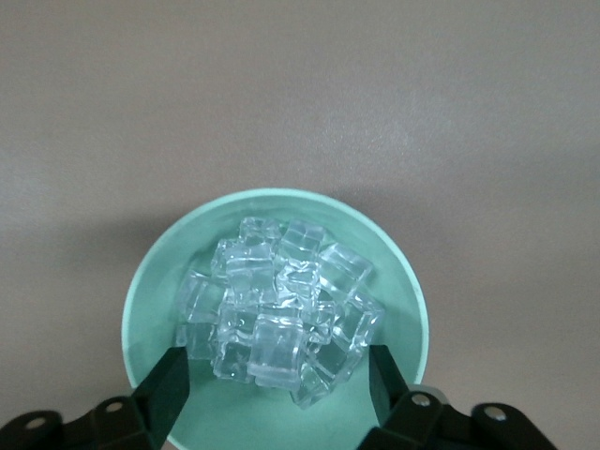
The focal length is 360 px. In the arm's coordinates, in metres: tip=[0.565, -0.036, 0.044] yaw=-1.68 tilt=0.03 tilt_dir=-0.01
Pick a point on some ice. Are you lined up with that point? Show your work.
Ice: pixel (276, 355)
Where the gripper would land: (280, 339)
Gap right in the image ≈ -0.002 m
Gap up in the image ≈ -0.008 m
Image right, in the arm's axes = (cos(yaw), sin(yaw)) = (cos(-1.68), sin(-1.68)) = (-0.109, -0.994)
Image up, in the arm's axes = (-sin(yaw), cos(yaw)) = (0.994, -0.109)
Move = gap right × image right + gap up × image up = -0.002 × (-0.109, -0.994) + (-0.008) × (0.994, -0.109) = (-0.008, 0.003) m
Goal = tip + move = (0.565, -0.036) + (-0.008, 0.003) = (0.557, -0.033) m
Distance to move = √((-0.008)² + 0.003²) = 0.009 m
Lined up (within 0.02 m)? 0.009 < 0.02, so yes
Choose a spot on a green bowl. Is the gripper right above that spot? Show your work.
Green bowl: pixel (226, 414)
Where the gripper would land: (280, 339)
Gap right in the image ≈ -0.028 m
Gap up in the image ≈ -0.038 m
Image right, in the arm's axes = (cos(yaw), sin(yaw)) = (cos(-1.68), sin(-1.68)) = (-0.109, -0.994)
Image up, in the arm's axes = (-sin(yaw), cos(yaw)) = (0.994, -0.109)
Move = gap right × image right + gap up × image up = -0.028 × (-0.109, -0.994) + (-0.038) × (0.994, -0.109) = (-0.035, 0.032) m
Goal = tip + move = (0.565, -0.036) + (-0.035, 0.032) = (0.530, -0.004) m
Distance to move = √((-0.035)² + 0.032²) = 0.047 m
Lined up (within 0.02 m)? 0.047 ≥ 0.02, so no
